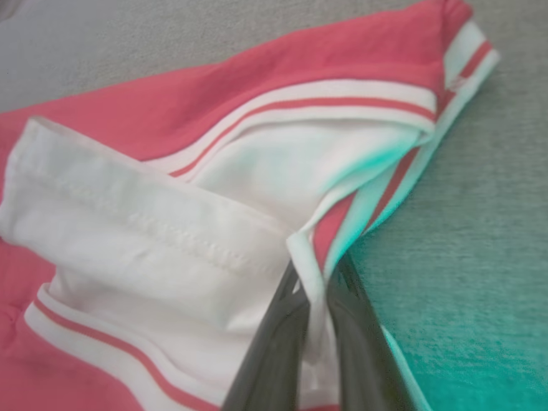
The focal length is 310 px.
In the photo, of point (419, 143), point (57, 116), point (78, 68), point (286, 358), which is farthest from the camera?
point (78, 68)

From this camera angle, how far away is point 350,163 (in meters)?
0.087

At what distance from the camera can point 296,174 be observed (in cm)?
9.6

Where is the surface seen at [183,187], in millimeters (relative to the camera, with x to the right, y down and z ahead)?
(-28, -6, 103)

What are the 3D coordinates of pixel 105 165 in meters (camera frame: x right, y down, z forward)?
(-0.053, -0.012, 0.105)

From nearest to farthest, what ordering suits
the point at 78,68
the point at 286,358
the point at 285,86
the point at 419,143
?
the point at 286,358, the point at 419,143, the point at 285,86, the point at 78,68

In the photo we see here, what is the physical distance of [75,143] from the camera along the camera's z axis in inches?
4.17

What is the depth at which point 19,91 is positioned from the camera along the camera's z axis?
0.247 metres

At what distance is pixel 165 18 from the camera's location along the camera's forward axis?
19.8 cm

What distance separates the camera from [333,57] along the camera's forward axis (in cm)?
10.7

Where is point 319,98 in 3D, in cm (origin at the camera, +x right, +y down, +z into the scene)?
(1.4, -3.3, 9.6)

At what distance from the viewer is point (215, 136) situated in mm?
117

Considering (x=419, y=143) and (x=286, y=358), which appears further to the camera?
(x=419, y=143)

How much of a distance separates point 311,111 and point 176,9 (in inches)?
5.92

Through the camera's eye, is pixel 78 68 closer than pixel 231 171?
No

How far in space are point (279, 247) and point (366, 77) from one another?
59mm

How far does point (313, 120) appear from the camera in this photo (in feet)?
0.311

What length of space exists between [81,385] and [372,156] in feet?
0.447

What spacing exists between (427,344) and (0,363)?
184 millimetres

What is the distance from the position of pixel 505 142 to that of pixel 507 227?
28mm

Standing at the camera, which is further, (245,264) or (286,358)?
(245,264)

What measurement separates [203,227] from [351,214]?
0.151ft

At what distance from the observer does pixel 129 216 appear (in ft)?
0.339
